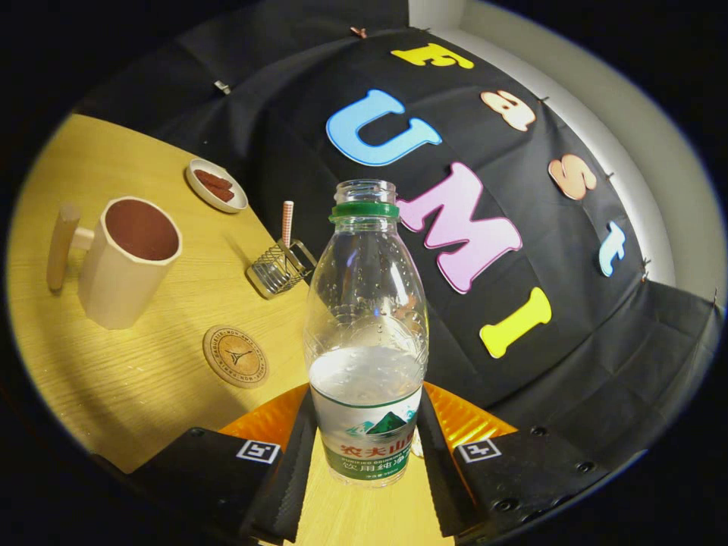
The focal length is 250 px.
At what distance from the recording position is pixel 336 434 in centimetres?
9.7

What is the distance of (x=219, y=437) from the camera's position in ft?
0.20

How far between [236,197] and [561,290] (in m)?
1.09

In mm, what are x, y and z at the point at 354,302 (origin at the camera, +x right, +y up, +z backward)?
(-4, -13, -97)

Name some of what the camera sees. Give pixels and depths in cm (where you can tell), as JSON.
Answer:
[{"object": "round cork coaster", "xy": [236, 357], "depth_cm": 24.1}, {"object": "wooden table", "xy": [127, 379]}, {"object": "small wire holder", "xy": [279, 266]}, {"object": "cream cup", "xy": [125, 262]}, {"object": "striped straw", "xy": [287, 223], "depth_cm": 37.4}, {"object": "clear plastic bottle", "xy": [366, 334]}]

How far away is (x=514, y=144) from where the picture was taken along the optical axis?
635mm

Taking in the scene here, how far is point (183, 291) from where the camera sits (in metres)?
0.26

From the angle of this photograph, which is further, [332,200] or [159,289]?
[332,200]

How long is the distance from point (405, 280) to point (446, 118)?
33.39 inches

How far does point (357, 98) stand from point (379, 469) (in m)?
0.99

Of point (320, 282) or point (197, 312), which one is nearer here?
point (320, 282)

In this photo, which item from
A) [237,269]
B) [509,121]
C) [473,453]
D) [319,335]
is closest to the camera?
[473,453]

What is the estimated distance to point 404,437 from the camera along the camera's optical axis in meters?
0.10

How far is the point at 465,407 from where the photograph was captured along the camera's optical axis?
0.10m

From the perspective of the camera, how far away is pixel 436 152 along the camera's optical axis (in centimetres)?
65.6

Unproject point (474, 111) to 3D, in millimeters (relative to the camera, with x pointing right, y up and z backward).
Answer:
(384, 665, -636)

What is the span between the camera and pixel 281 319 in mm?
386

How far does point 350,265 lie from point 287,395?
89 millimetres
